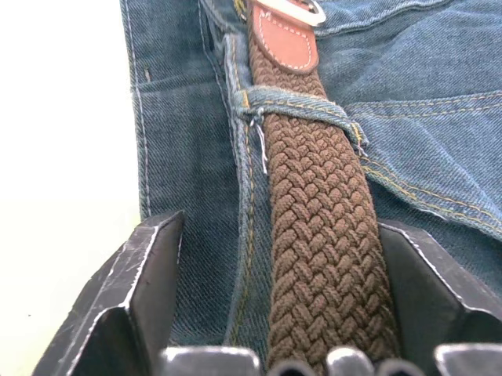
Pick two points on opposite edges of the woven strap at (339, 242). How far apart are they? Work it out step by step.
Physical span ≈ 2.9 cm
Edges: (273, 244), (379, 242)
Span in the image = sqrt((379 - 273)^2 + (244 - 242)^2) = 106 px
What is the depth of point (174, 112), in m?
0.127
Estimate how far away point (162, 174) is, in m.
0.115
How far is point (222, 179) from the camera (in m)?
0.114
